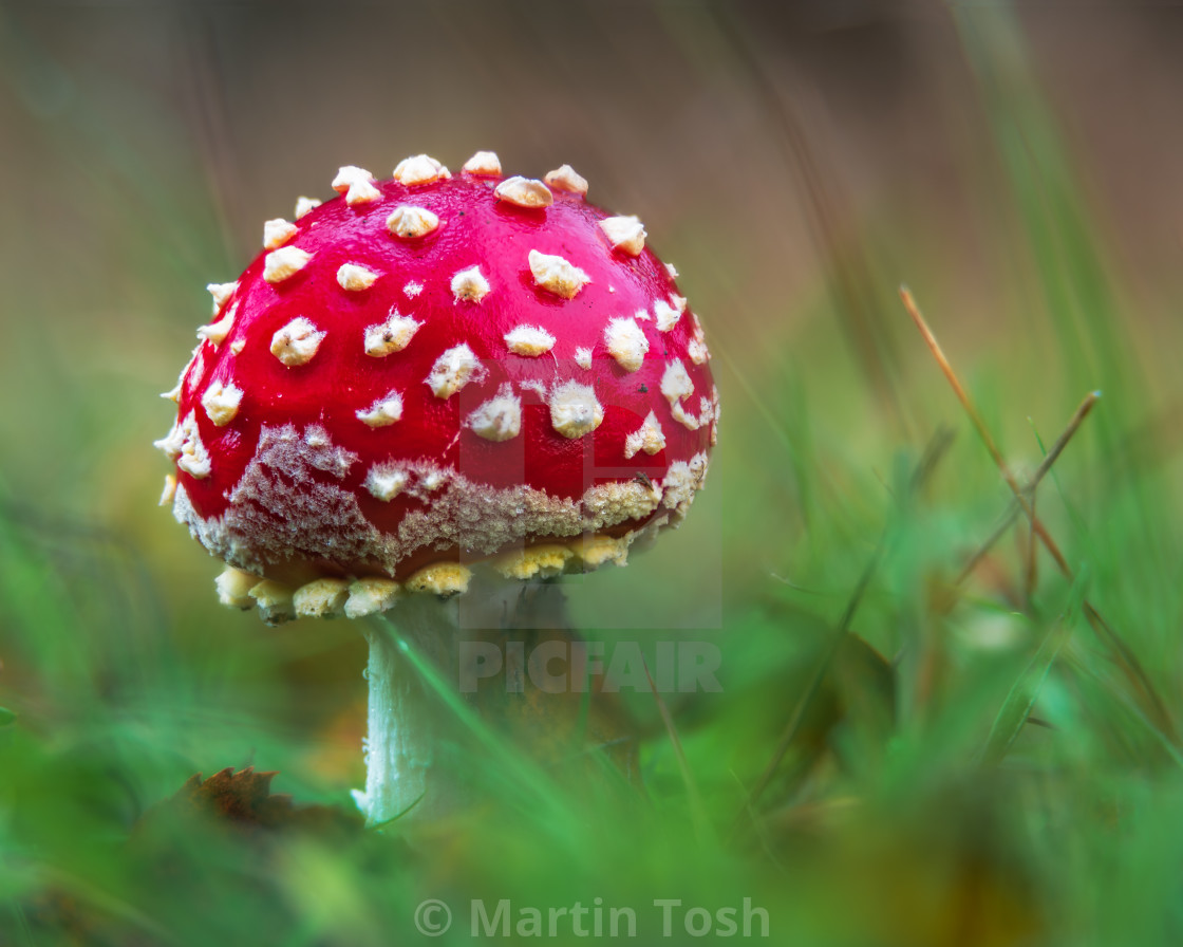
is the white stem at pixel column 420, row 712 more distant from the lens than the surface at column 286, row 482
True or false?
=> True
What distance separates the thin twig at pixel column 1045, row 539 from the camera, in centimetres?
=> ~14.9 centimetres
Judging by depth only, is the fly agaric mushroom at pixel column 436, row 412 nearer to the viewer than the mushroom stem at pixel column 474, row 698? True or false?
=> True
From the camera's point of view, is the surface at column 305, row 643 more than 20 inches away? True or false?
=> False
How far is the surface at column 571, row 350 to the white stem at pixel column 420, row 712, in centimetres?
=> ~6.4 centimetres
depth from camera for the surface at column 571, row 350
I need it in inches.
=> ~5.7 inches
